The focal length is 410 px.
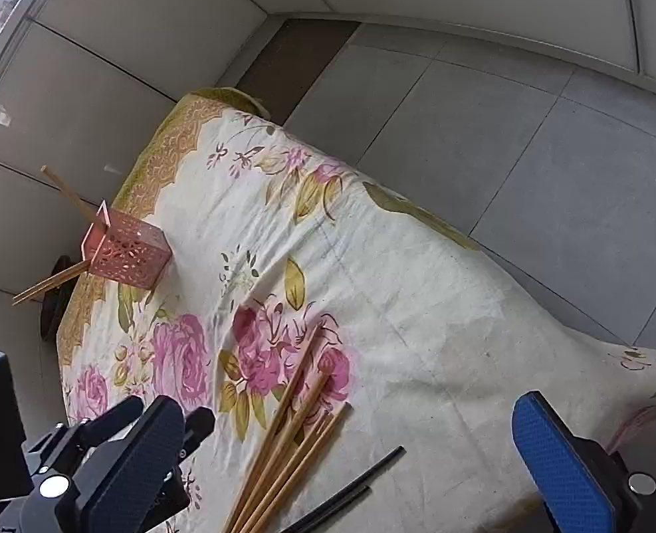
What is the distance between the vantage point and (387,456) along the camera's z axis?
0.252 meters

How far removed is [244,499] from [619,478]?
0.330m

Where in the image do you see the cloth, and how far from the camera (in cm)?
[423,310], 26.7 cm

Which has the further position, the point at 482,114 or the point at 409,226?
the point at 482,114

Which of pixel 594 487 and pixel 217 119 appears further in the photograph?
pixel 217 119

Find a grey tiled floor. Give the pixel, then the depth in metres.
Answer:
[589, 179], 0.507 metres

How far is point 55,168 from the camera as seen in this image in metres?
1.013

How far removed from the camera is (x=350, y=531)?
0.248m

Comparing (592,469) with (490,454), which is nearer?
(592,469)

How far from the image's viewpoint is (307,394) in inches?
12.27

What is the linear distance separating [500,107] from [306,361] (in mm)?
573

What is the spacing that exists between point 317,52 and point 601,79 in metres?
0.764

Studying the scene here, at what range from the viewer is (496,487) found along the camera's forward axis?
19.9 cm

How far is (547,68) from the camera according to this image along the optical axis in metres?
0.596

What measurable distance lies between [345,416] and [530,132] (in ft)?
1.807

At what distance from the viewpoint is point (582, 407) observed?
7.27 inches

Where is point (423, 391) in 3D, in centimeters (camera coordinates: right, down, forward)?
(6.1, 8.0, 25.0)

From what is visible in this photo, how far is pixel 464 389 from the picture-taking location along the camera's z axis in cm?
23.2

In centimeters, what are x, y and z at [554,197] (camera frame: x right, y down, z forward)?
(33.5, -10.6, 53.7)
